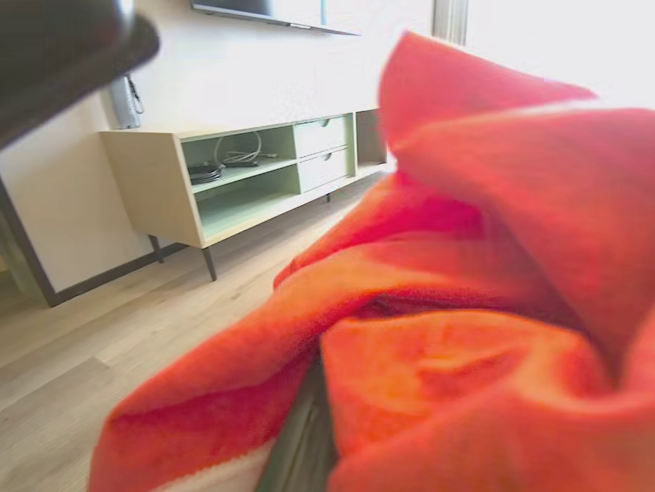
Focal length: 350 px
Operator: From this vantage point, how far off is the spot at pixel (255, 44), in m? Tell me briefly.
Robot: 1.58 m.
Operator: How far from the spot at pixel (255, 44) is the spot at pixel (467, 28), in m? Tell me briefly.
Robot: Roughly 2.33 m.
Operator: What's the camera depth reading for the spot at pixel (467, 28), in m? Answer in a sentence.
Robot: It's roughly 2.98 m from the lens.
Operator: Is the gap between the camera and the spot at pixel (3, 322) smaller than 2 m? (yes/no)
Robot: yes
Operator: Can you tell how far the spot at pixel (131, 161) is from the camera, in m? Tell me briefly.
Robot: Approximately 1.20 m.
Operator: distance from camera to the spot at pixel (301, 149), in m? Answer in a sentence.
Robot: It's 1.52 m away.
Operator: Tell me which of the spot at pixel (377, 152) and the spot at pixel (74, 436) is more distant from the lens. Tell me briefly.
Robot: The spot at pixel (377, 152), by depth.
